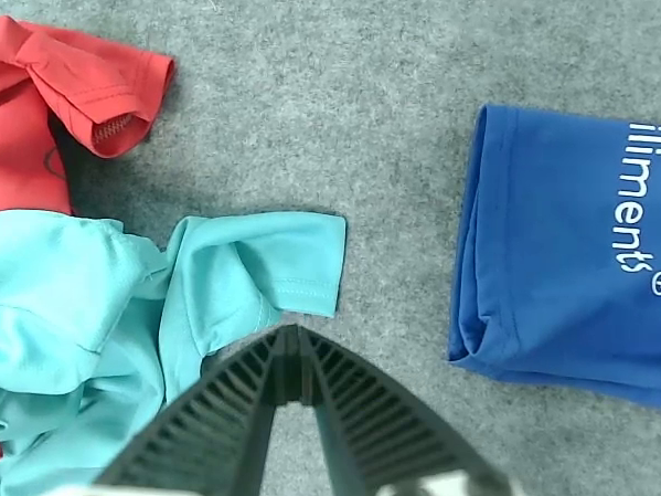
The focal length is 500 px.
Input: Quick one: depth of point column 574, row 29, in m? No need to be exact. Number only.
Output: 0.29
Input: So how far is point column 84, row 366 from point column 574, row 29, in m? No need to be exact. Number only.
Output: 0.31
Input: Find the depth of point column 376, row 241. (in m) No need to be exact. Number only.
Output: 0.28
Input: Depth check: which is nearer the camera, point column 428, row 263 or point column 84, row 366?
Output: point column 84, row 366
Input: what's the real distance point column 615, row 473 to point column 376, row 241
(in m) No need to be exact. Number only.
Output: 0.18
